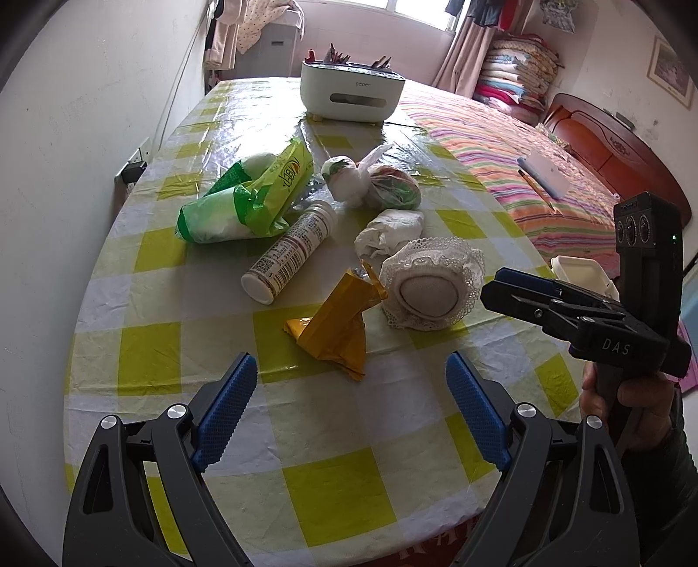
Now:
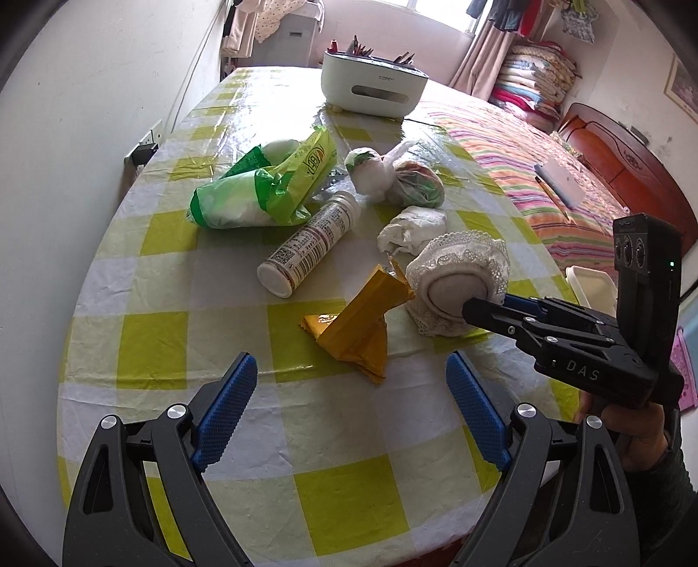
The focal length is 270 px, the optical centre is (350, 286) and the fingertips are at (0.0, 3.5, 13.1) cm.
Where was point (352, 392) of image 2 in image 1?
[334, 390]
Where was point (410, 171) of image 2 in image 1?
[385, 175]
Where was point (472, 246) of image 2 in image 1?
[449, 252]
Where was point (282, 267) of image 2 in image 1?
[263, 276]
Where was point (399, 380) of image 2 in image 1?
[380, 376]
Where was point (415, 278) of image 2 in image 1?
[389, 278]
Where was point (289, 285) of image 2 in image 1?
[271, 293]
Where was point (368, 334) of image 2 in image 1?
[345, 334]
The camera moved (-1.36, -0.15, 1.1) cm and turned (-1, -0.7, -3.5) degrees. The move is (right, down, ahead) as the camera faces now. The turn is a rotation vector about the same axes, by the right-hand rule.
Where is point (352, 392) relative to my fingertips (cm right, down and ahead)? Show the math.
In image 1: (334, 390)
Lens distortion: small
With the camera's turn undone = (334, 390) rotated by (1, 0.7, 3.5) degrees = (331, 383)
Parallax in x = 331 - 352 = -21 px
Pixels from centre = 331 - 350 = -19 px
Depth = (focal length · move right - pixels from centre · move ahead) / parallax = (270 · (-1.36) - (-19) · 1.1) / (-21) = (-367.2 - (-20.9)) / (-21) = -346.3 / (-21) = 16.5 cm
Right of the camera ≈ 0.1 cm
Down from the camera ≈ 6.9 cm
From the fingertips = (right, down, depth) - fingertips = (0.1, 6.9, 16.5) - (0.0, 3.5, 13.1) = (0.1, 3.4, 3.4) cm
Between the fingers? no
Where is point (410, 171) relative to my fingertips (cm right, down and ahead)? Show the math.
In image 1: (385, 175)
Lens distortion: too large to triangulate
Depth ≈ 24.9 cm
Right of the camera ≈ 6.1 cm
Down from the camera ≈ -11.6 cm
From the fingertips = (right, down, depth) - fingertips = (6.1, -11.6, 24.9) - (0.0, 3.5, 13.1) = (6.1, -15.1, 11.8) cm
Between the fingers? no
